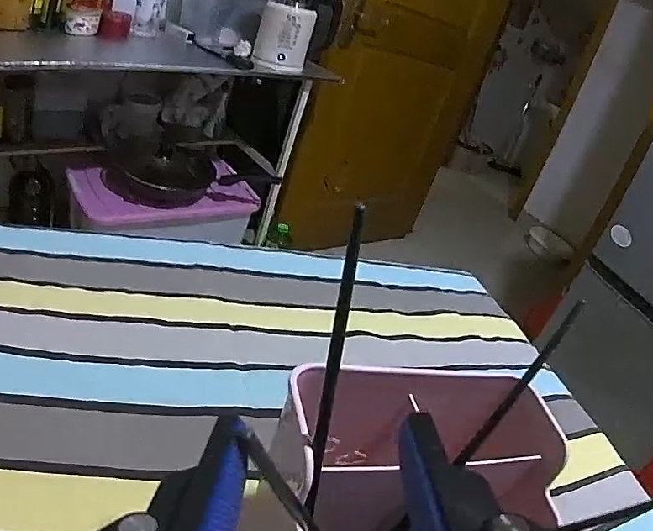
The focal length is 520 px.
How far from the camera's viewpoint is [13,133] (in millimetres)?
1208

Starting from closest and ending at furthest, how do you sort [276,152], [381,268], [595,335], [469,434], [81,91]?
[469,434] → [381,268] → [595,335] → [81,91] → [276,152]

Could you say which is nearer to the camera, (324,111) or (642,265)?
(642,265)

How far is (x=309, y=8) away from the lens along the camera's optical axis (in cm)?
124.0

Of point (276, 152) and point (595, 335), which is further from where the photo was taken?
point (276, 152)

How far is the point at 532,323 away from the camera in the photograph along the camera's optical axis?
76.50 inches

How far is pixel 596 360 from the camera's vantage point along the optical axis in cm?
118.0

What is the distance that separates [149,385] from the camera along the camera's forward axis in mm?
360

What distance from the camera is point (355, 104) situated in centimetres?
166.5

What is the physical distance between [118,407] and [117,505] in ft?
0.257

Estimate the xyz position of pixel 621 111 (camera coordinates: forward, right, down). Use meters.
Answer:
(2.497, 1.662, -0.892)

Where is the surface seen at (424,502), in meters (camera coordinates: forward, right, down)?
(0.087, 0.018, 0.043)

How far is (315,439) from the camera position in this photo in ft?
0.643

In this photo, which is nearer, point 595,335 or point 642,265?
point 642,265

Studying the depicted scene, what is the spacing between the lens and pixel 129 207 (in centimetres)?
126.6

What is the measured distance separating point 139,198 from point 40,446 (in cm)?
110.1

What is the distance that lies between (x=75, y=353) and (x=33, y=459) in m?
0.103

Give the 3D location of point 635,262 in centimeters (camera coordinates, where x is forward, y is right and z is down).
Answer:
(108.6, 74.2, -1.6)

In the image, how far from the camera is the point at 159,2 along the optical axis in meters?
1.369

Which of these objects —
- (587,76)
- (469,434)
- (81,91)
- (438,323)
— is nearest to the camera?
(469,434)

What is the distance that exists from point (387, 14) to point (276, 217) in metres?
0.774

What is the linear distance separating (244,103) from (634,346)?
1.402 meters

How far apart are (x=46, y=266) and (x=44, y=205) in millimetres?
1128
